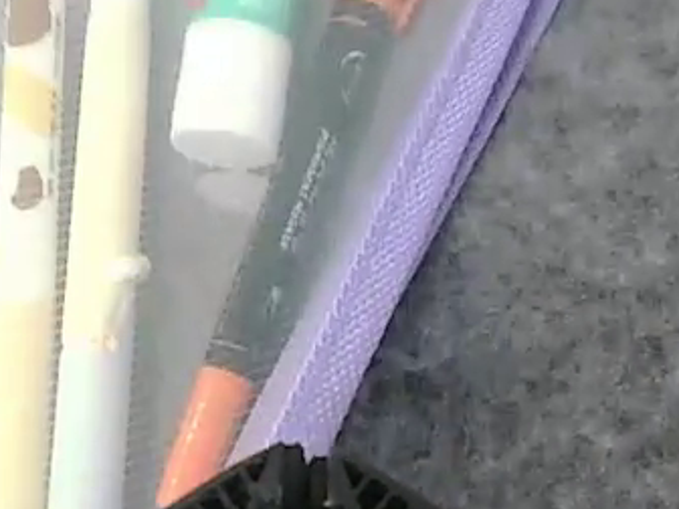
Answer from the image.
Q: Determine the distance from the surface at x=89, y=192 to the surface at x=110, y=205. Answer in centimeters.
A: 0.4 centimetres
Q: Need to know the nearer one: the surface at x=201, y=507 or the surface at x=89, y=192.
a) the surface at x=89, y=192
b) the surface at x=201, y=507
A: b
Q: I'm wondering how far the surface at x=253, y=198 is from the surface at x=201, y=507.
a) 4.7 centimetres
b) 7.3 centimetres
A: b
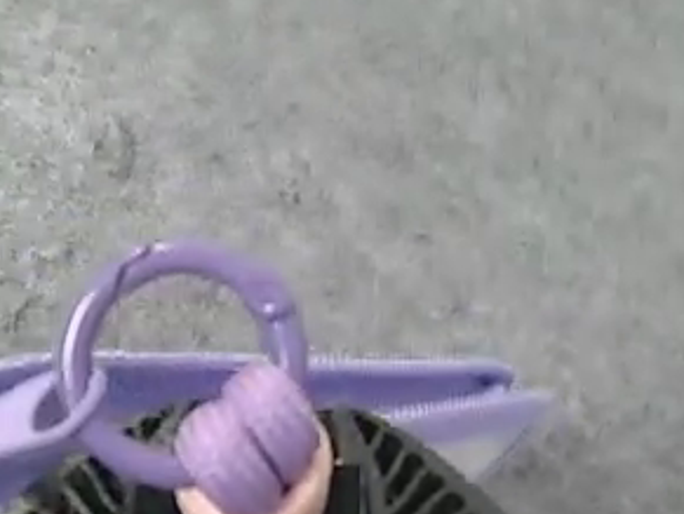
Q: Determine the distance from the surface at x=92, y=57 to the surface at x=104, y=104.
a) 4.6 centimetres
b) 2.3 centimetres
A: b
Q: Need to know the nearer one: the surface at x=553, y=487 or the surface at x=302, y=463.
a) the surface at x=553, y=487
b) the surface at x=302, y=463
A: b
Q: I'm wondering how far the surface at x=478, y=132 is from the surface at x=464, y=31.
a) 8.3 centimetres
b) 4.9 centimetres
c) 13.9 centimetres
d) 2.9 centimetres
A: b
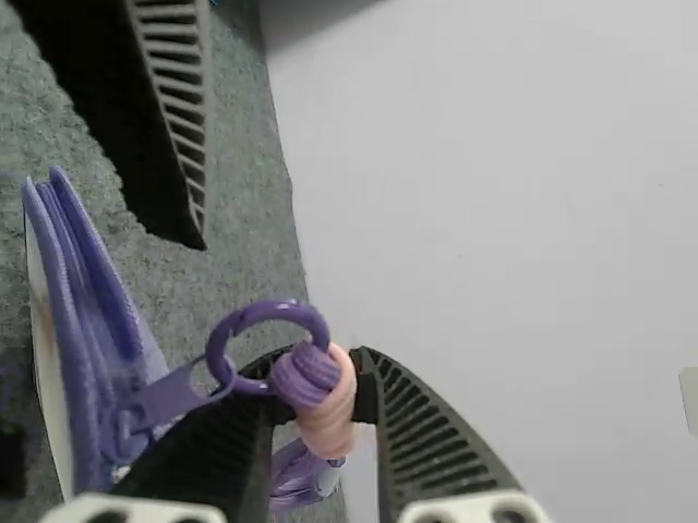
Q: Determine the distance from the surface at x=348, y=37 to the pull charm seen at x=317, y=401.
a) 110.5 centimetres
b) 72.4 centimetres
c) 47.4 centimetres
A: c
Q: Need to know the nearer one: the surface at x=496, y=245 or the pull charm seen at x=317, y=401.
a) the surface at x=496, y=245
b) the pull charm seen at x=317, y=401
A: b
Q: I'm wondering how far the surface at x=505, y=368 is from the surface at x=509, y=32.
a) 20.6 centimetres
b) 30.5 centimetres
c) 13.9 centimetres
A: b
